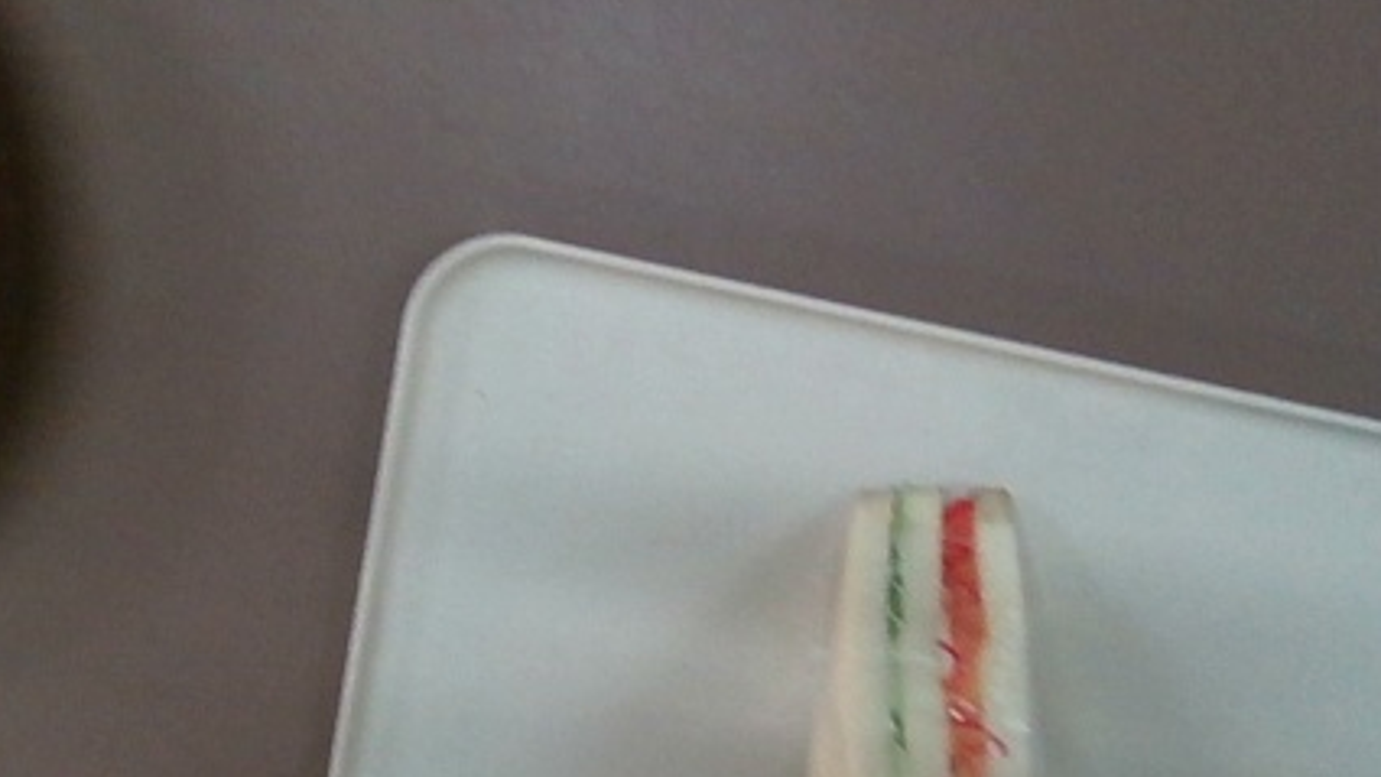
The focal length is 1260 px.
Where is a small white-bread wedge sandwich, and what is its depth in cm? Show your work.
Location: (924, 736)
Edges: (811, 731), (1032, 735)
Size in pixels = sqrt((1032 - 811)^2 + (735 - 731)^2) = 221 px
True size: about 7.0 cm
Distance from the camera = focal length * true size / size in pixels = 1260 * 7.0 / 221 = 39.9 cm
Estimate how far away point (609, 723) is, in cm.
42.4
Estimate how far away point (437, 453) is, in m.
0.411
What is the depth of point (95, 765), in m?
0.449
